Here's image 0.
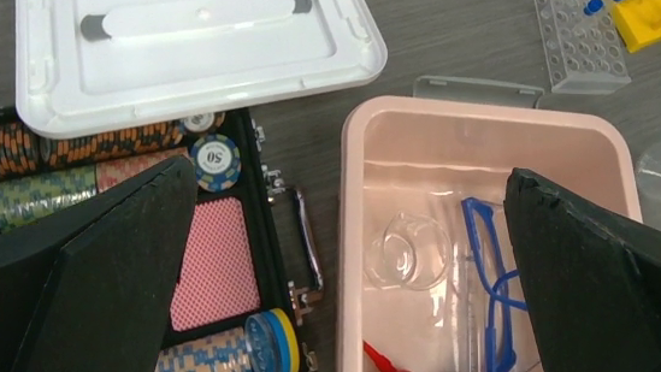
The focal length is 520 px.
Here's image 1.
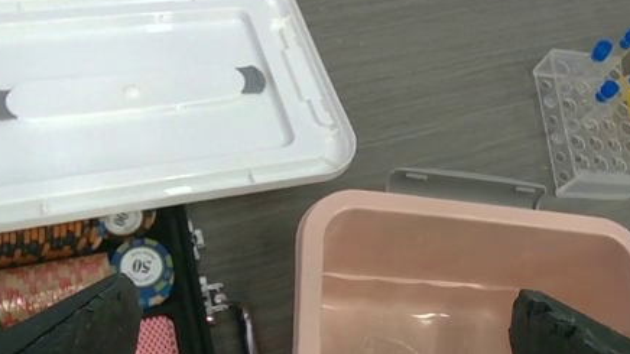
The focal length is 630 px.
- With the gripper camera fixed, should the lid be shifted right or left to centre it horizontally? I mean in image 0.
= right
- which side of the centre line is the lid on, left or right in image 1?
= left
